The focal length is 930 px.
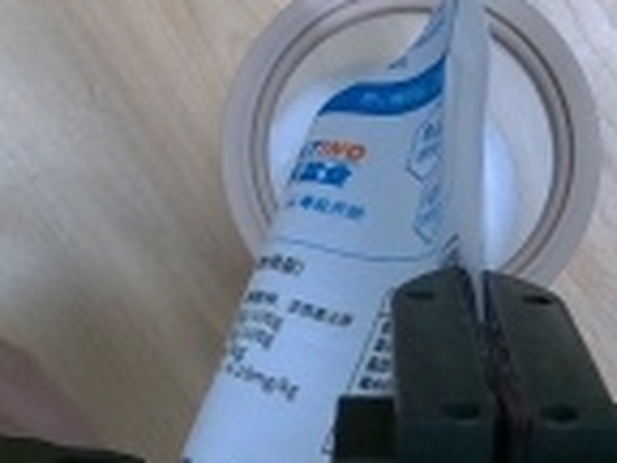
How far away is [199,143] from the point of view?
288 millimetres

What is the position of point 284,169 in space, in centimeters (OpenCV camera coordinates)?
(-0.4, -1.3, 19.8)

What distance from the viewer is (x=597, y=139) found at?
19.3cm

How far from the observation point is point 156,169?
0.288 metres

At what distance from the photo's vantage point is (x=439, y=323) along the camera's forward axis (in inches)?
4.15

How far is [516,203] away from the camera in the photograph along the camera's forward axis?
198 mm

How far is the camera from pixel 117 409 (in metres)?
0.283

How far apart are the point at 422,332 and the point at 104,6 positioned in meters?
0.218

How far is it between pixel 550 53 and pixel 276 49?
0.057 metres

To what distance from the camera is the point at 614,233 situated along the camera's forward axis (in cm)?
28.2

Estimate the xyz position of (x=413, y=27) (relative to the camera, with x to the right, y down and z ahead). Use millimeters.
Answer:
(23, -43, 201)

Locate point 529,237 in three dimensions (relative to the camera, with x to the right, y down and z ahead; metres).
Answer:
(0.047, 0.001, 0.195)

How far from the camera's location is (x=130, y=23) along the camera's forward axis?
11.50 inches

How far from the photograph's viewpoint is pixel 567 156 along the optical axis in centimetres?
19.3
